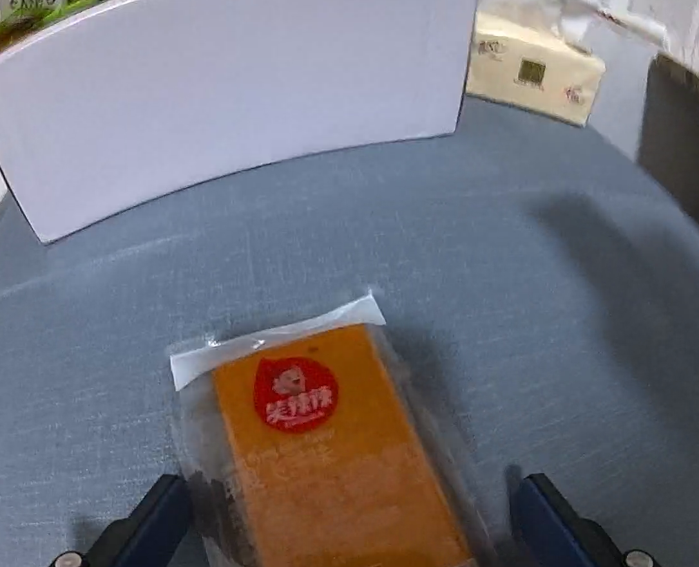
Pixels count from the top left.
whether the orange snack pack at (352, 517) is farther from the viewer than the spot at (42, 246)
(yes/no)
No
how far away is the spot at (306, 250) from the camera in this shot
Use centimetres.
17.8
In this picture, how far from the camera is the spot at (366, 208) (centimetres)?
20.1
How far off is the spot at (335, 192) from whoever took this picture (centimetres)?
21.1
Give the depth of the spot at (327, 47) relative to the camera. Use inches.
7.5
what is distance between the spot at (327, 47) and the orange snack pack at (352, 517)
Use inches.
8.5
